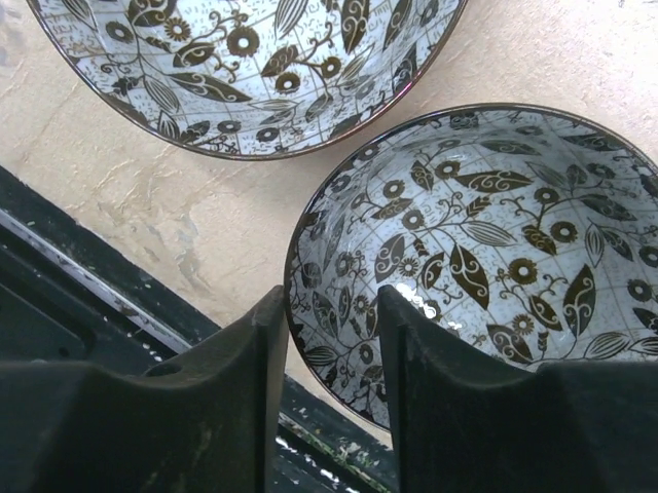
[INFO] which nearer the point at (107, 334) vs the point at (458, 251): The point at (458, 251).
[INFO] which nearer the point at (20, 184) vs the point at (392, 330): The point at (392, 330).
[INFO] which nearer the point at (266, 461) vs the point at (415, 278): The point at (266, 461).
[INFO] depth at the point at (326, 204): 13 cm.
